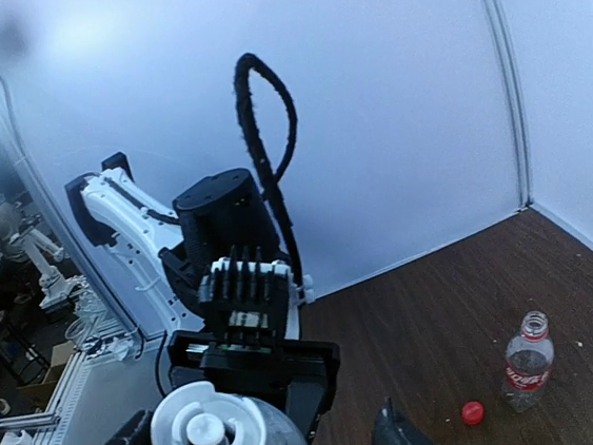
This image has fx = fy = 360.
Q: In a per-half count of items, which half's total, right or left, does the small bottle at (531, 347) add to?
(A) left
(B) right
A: B
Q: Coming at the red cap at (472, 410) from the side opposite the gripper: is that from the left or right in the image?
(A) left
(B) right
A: B
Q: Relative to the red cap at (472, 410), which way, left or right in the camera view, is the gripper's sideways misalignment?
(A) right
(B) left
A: B
